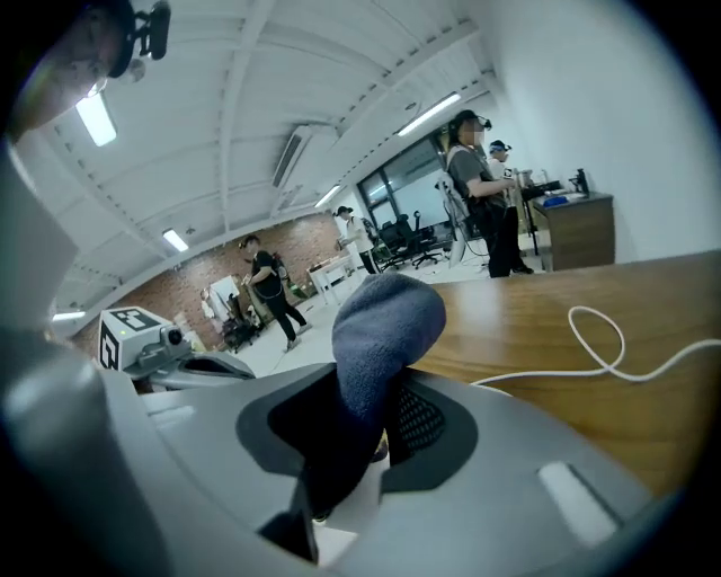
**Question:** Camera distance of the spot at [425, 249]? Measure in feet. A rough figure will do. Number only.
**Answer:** 10

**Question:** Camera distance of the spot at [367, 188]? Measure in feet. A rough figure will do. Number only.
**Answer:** 16

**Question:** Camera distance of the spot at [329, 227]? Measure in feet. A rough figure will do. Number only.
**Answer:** 19

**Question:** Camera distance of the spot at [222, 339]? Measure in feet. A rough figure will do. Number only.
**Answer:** 11

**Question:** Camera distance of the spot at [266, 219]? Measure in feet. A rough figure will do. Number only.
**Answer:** 15

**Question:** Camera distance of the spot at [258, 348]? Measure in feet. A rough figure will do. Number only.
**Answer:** 9

